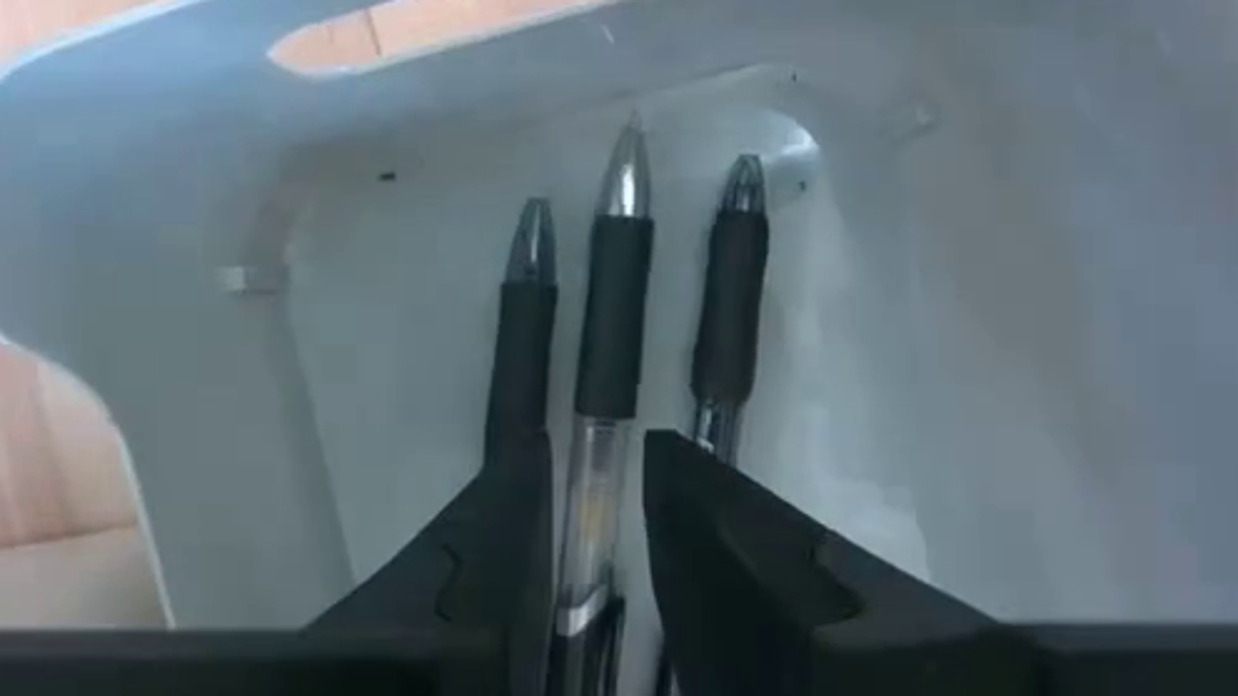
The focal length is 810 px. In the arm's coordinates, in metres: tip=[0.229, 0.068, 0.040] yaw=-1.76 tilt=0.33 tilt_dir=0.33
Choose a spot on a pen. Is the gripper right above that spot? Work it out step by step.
Pen: pixel (610, 290)
Spot straight below the gripper: (614, 397)
Gap right in the picture ≈ -0.001 m
Gap up in the picture ≈ 0.020 m
Picture right, in the arm's axes = (cos(yaw), sin(yaw)) = (cos(-1.76), sin(-1.76)) = (-0.188, -0.982)
Picture up, in the arm's axes = (-sin(yaw), cos(yaw)) = (0.982, -0.188)
Move = gap right × picture right + gap up × picture up = -0.001 × (-0.188, -0.982) + 0.020 × (0.982, -0.188) = (0.020, -0.003) m
Goal = tip + move = (0.229, 0.068) + (0.020, -0.003) = (0.249, 0.065) m
Distance to move = √(0.020² + (-0.003)²) = 0.02022 m
Lined up (within 0.02 m)? 0.02022 ≥ 0.02, so no
